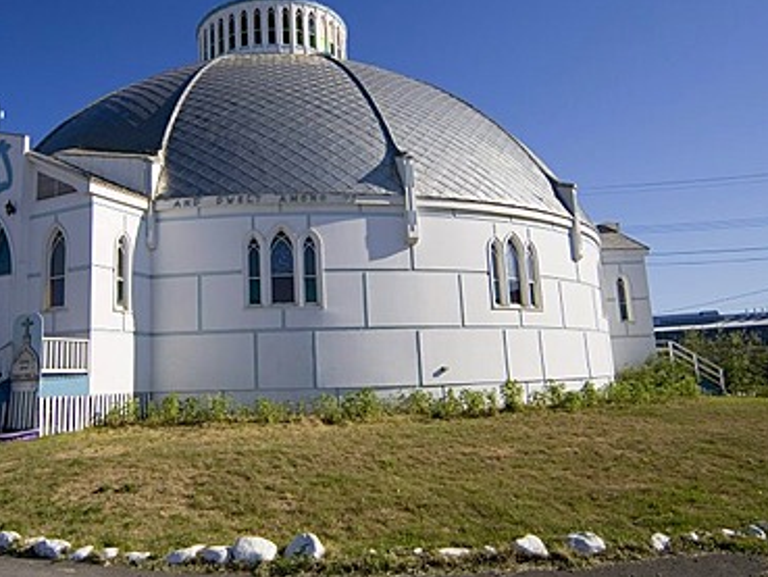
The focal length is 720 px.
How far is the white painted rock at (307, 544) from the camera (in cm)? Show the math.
Opposite edges: (284, 549), (325, 551)
Actual span ≈ 39.0 cm
Span in pixels = √((325 − 284)² + (551 − 549)²) = 41 px
Distance from the camera = focal length × actual span ÷ span in pixels = 720 × 39.0 ÷ 41 = 684.9 cm
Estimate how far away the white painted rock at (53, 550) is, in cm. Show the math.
Opposite edges: (31, 546), (69, 548)
Actual span ≈ 37.4 cm
Span in pixels = √((69 − 31)² + (548 − 546)²) = 38 px
Distance from the camera = focal length × actual span ÷ span in pixels = 720 × 37.4 ÷ 38 = 708.6 cm
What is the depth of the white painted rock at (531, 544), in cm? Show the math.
Opposite edges: (513, 546), (548, 550)
Actual span ≈ 33.8 cm
Span in pixels = √((548 − 513)² + (550 − 546)²) = 35 px
Distance from the camera = focal length × actual span ÷ span in pixels = 720 × 33.8 ÷ 35 = 695.3 cm
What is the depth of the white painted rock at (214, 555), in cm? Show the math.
Opposite edges: (198, 555), (229, 555)
Actual span ≈ 30.1 cm
Span in pixels = 229 − 198 = 31 px
Distance from the camera = focal length × actual span ÷ span in pixels = 720 × 30.1 ÷ 31 = 699.1 cm
